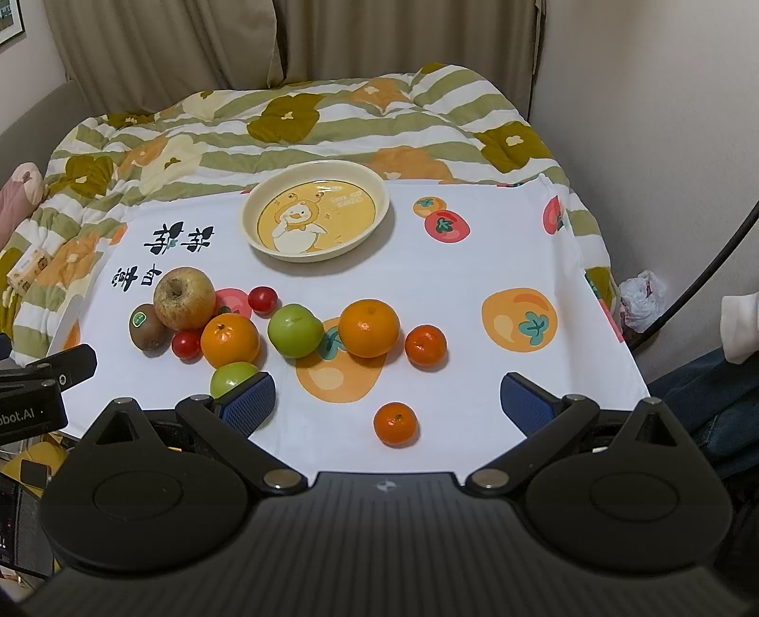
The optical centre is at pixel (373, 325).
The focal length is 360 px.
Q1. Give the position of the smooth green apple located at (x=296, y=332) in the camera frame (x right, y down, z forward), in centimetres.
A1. (-8.1, 3.8, 32.0)

